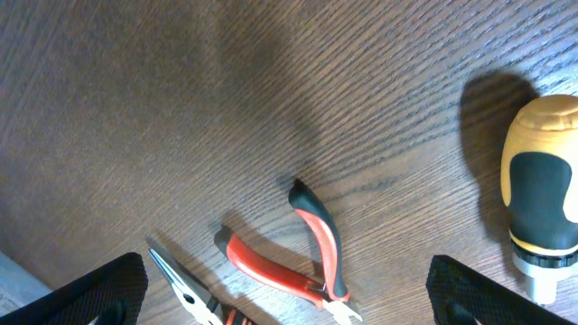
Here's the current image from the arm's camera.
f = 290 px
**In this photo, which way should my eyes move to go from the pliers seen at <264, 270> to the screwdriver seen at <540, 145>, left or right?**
Right

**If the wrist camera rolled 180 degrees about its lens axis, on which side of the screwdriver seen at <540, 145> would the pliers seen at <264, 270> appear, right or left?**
Right

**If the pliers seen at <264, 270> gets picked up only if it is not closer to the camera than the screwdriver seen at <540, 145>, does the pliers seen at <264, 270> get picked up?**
Yes

